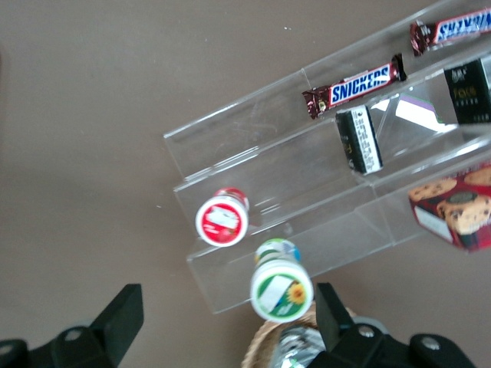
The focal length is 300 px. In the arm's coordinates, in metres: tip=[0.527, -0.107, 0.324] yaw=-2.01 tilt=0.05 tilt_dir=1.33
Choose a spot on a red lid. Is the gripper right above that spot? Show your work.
Red lid: pixel (222, 218)
Where the gripper would land: (248, 211)
Gap right in the picture: about -0.028 m
Gap up in the picture: about -0.006 m
Picture right, in the arm's axes = (cos(yaw), sin(yaw)) = (cos(-2.01), sin(-2.01)) = (-0.425, -0.905)
Picture up, in the arm's axes = (-sin(yaw), cos(yaw)) = (0.905, -0.425)
Move = gap right * picture right + gap up * picture up = -0.028 * (-0.425, -0.905) + (-0.006) * (0.905, -0.425) = (0.006, 0.028) m
Goal = tip + move = (0.527, -0.107) + (0.006, 0.028) = (0.533, -0.079) m
Length of the move = sqrt(0.006^2 + 0.028^2) = 0.029 m
Lined up (within 0.02 m)? 0.029 >= 0.02, so no
